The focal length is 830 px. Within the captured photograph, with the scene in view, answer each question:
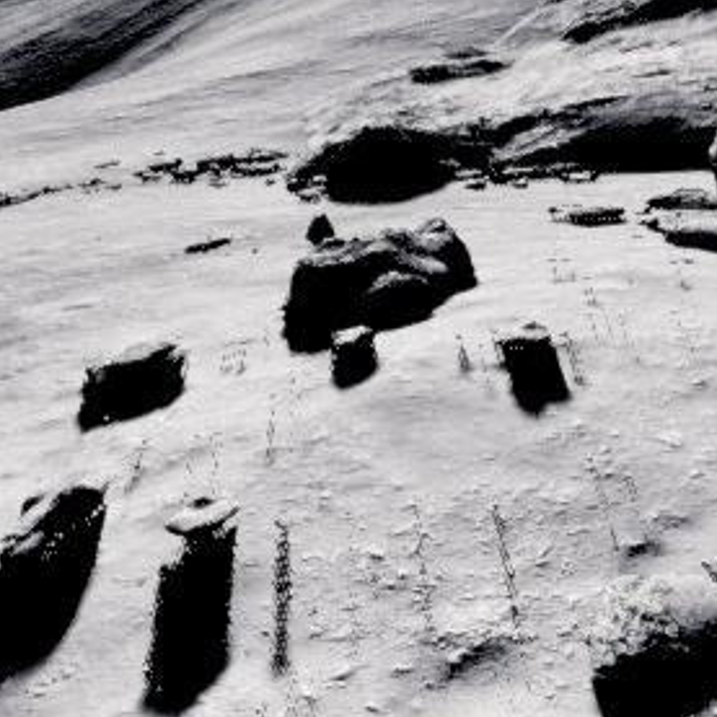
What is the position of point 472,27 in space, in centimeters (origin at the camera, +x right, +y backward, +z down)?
(759, -5190, -2211)

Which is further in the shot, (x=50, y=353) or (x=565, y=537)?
(x=50, y=353)

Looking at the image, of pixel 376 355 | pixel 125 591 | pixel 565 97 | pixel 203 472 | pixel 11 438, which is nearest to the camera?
pixel 125 591

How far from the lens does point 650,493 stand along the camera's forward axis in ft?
20.9

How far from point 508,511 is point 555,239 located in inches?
326

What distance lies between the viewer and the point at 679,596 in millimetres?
5136

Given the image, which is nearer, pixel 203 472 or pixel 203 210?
pixel 203 472

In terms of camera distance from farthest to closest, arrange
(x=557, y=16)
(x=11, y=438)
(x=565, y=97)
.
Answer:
(x=557, y=16) > (x=565, y=97) > (x=11, y=438)

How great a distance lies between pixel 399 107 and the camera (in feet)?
106

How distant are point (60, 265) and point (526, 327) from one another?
1461 centimetres

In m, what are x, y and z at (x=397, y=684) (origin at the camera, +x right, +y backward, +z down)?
(0.26, -5.37, 1.90)

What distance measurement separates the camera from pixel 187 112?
4588cm

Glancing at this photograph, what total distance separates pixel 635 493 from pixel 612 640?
1.74 m

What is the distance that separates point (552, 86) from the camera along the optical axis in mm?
27860

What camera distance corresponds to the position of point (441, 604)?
599 centimetres

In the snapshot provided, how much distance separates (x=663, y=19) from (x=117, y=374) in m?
33.3

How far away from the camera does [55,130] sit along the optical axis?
48.6 meters

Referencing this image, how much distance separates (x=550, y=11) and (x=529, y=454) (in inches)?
1598

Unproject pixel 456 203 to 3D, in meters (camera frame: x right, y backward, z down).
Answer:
(2.41, -19.63, -3.84)

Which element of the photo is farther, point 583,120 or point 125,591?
point 583,120

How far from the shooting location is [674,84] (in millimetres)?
24098

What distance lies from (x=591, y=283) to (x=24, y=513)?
22.6 feet

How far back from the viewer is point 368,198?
22.3 meters
